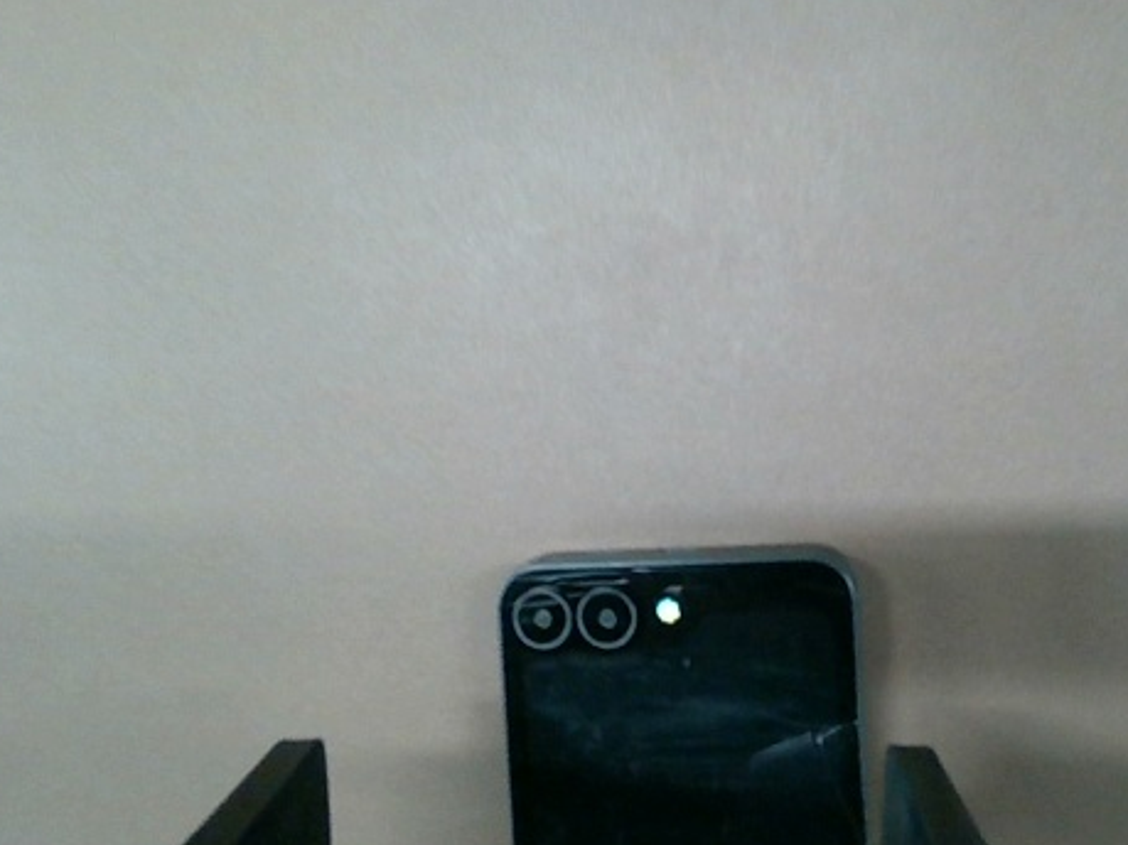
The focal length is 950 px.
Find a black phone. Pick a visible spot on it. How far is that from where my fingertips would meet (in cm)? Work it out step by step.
Where the fingertips would meet: at (614, 770), depth ~ 16.4 cm
Black phone: at (684, 745), depth ~ 18.7 cm
Forward = object depth - fingertip depth = 18.7 - 16.4 = 2.3 cm
Right of the fingertips ~ 1.2 cm
Down from the fingertips ~ 0.4 cm
Straight-line distance = sqrt(forward**2 + right**2 + down**2) = sqrt(2.3**2 + 1.2**2 + 0.4**2) = 2.6 cm
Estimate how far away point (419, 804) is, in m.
0.211
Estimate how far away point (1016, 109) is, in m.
0.187
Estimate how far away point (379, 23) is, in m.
0.208
